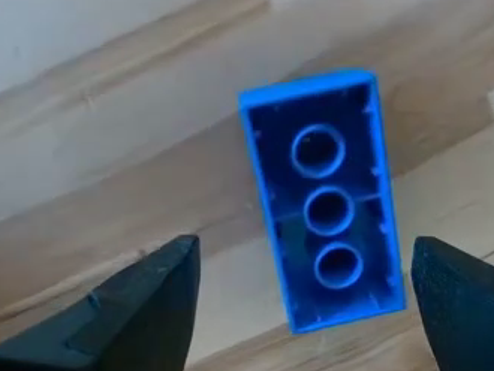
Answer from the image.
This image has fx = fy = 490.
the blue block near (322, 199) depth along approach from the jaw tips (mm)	13
